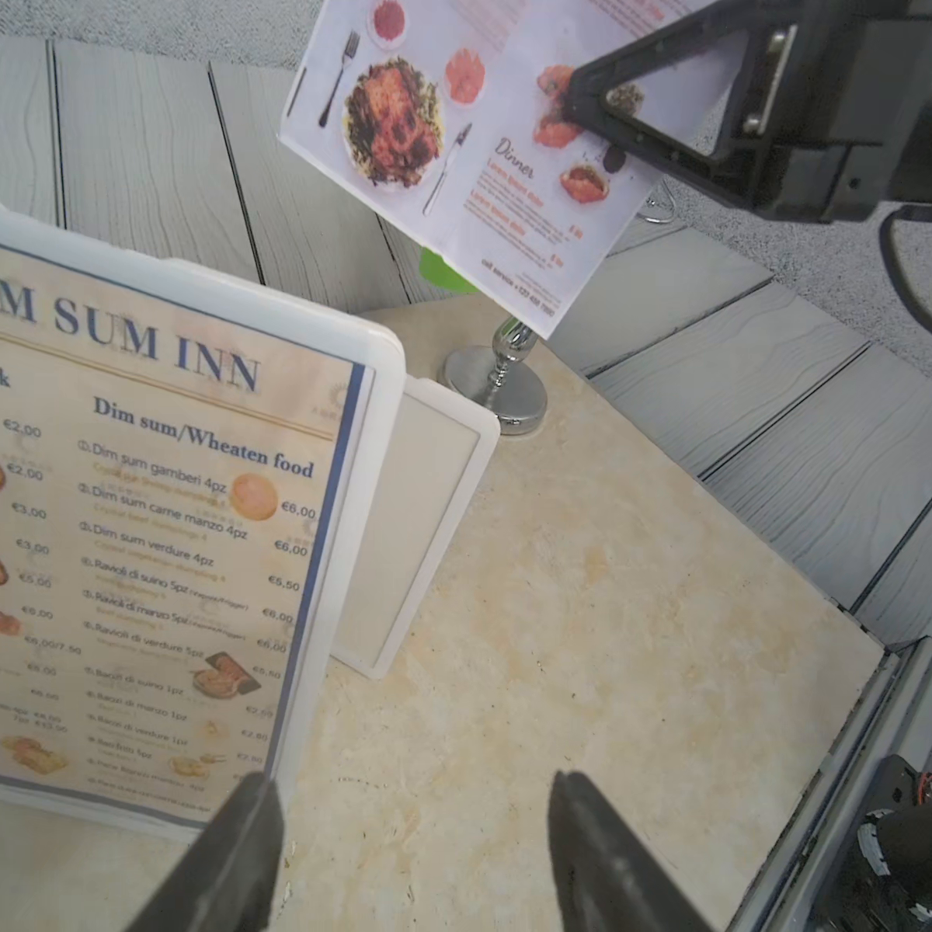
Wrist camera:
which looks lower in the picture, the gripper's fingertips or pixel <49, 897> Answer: Pixel <49, 897>
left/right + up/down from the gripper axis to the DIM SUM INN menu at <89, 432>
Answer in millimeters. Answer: Left: 114 millimeters, up: 20 millimeters
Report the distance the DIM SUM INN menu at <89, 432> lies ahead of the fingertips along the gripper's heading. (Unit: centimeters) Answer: 11.8 centimeters
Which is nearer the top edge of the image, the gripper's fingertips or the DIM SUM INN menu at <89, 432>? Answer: The DIM SUM INN menu at <89, 432>
